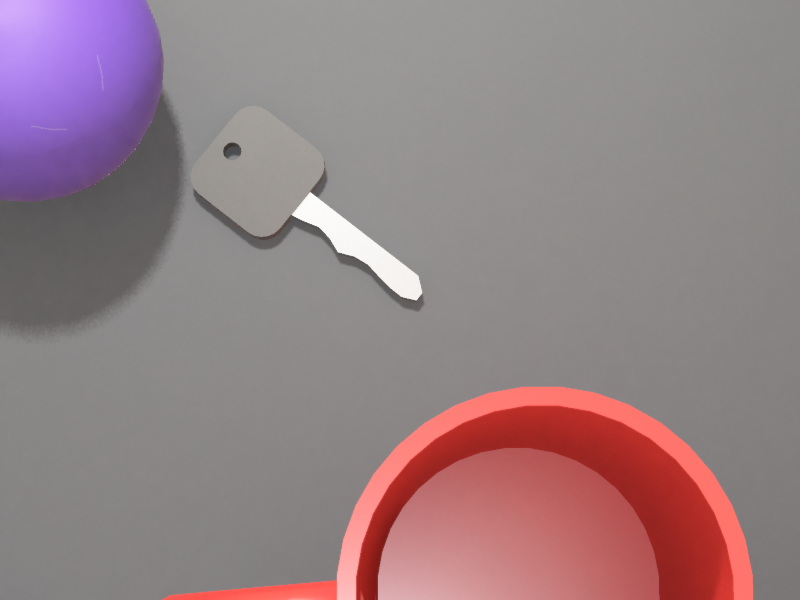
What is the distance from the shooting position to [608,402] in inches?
11.29

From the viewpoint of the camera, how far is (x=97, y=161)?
364mm

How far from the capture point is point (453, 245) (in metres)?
0.40

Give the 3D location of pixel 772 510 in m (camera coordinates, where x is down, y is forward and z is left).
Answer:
(0.045, 0.385, -0.079)

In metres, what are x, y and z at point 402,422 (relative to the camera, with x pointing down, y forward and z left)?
(0.026, 0.389, -0.001)

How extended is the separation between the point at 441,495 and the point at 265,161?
82 millimetres

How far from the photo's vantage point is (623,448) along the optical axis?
0.32 metres

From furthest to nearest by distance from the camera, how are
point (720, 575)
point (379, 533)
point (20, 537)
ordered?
point (20, 537) → point (379, 533) → point (720, 575)

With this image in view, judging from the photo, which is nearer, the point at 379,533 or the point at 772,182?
the point at 379,533

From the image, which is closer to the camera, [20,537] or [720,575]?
[720,575]

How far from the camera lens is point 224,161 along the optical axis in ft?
1.30

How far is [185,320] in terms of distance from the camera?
39.4cm

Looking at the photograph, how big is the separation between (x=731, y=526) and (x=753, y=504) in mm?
105

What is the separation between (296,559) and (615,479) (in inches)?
2.79

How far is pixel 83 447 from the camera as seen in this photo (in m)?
0.39

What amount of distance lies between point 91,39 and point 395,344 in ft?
0.31

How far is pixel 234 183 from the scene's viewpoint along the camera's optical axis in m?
0.40

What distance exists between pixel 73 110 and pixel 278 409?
81 millimetres

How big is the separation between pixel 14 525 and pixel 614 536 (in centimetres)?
12.8

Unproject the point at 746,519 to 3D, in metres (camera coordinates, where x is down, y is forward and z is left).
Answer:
(0.047, 0.385, -0.074)

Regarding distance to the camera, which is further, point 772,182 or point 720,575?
point 772,182

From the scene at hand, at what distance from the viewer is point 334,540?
38.6 centimetres

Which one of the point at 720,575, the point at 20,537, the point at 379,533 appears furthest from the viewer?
the point at 20,537
